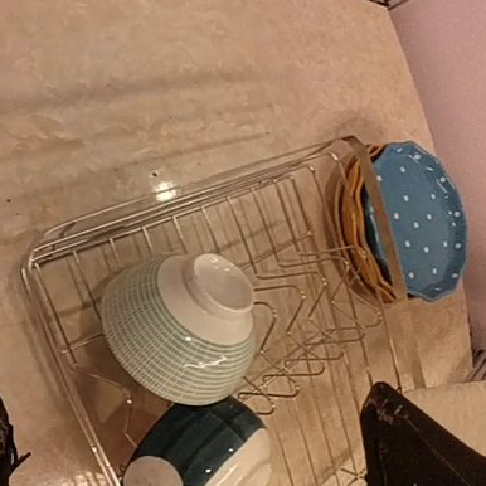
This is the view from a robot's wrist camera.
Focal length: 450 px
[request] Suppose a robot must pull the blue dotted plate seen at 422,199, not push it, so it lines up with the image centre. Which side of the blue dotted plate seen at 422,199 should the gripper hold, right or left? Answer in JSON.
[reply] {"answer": "left"}
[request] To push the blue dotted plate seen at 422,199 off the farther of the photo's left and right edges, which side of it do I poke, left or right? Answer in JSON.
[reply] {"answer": "right"}
